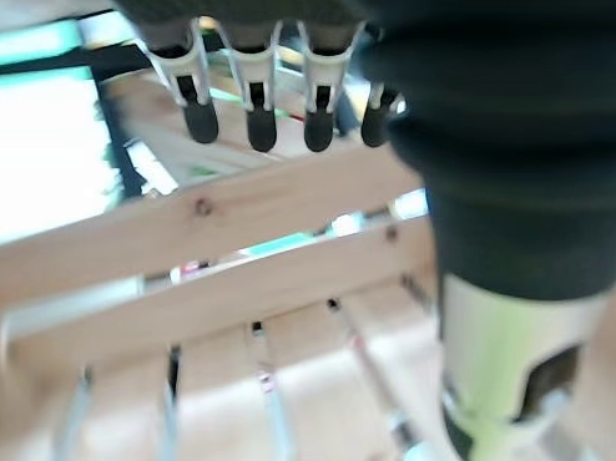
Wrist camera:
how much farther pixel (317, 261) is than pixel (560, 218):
270 millimeters
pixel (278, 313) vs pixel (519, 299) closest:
Pixel (519, 299)
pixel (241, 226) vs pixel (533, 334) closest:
Pixel (533, 334)
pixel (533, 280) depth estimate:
64 millimeters
